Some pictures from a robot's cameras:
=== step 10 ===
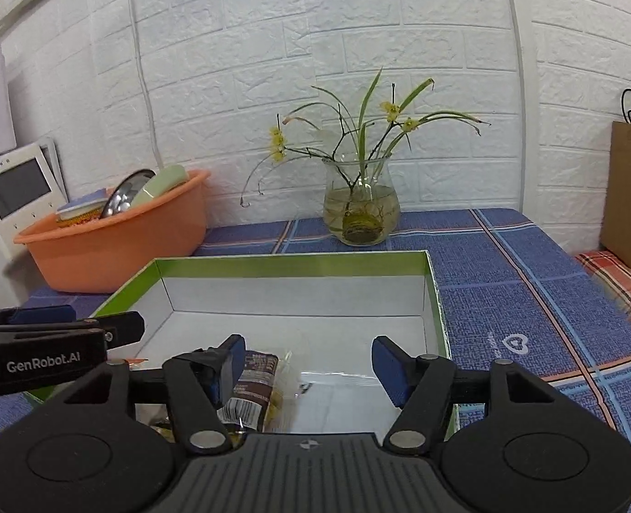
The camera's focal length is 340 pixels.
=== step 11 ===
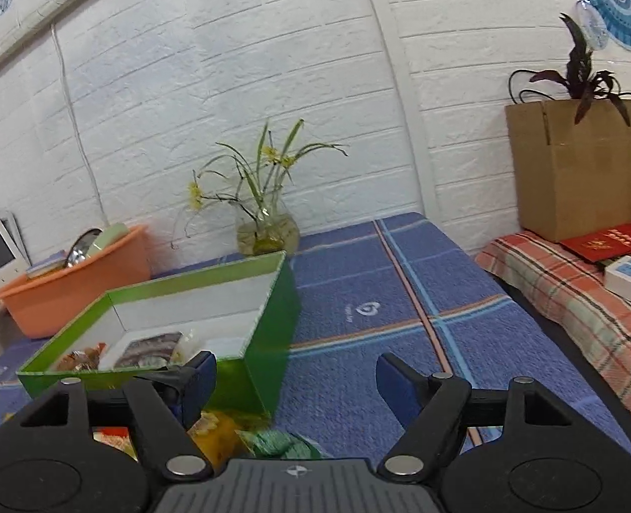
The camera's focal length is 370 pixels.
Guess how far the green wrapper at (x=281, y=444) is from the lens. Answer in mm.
189

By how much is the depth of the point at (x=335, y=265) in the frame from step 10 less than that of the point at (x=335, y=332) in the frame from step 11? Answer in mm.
74

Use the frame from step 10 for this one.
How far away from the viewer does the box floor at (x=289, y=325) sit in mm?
319

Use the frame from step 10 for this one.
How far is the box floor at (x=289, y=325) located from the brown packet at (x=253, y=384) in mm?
109

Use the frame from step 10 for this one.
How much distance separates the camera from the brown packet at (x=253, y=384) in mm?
213

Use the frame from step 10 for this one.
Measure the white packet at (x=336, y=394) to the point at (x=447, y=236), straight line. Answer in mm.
313

